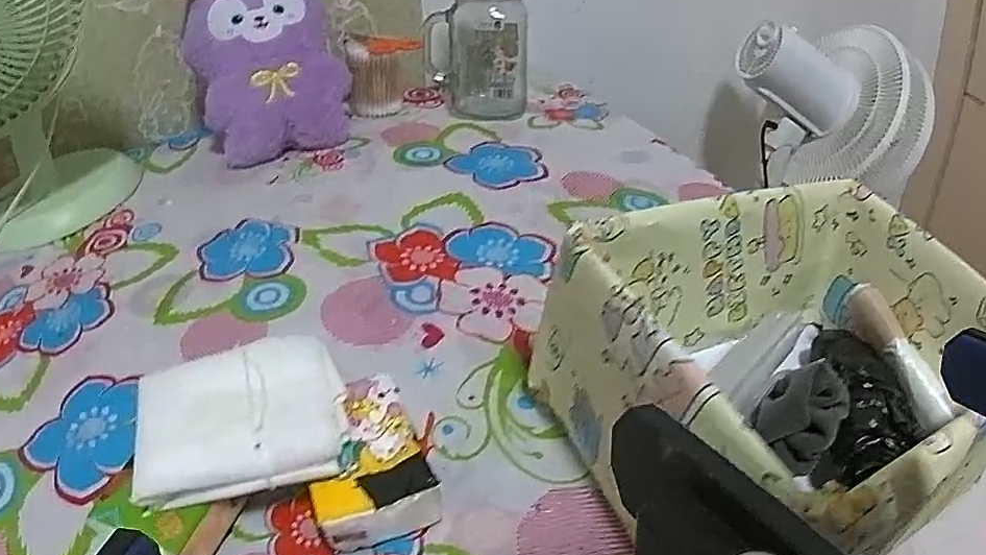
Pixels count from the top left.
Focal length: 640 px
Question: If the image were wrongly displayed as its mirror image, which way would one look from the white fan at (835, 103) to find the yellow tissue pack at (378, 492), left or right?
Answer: right

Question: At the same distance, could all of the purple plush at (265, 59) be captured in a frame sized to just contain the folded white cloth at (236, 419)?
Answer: no

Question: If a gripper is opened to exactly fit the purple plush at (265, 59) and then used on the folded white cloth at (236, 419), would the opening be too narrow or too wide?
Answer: too wide

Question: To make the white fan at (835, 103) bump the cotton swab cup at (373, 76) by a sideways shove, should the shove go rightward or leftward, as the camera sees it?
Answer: leftward

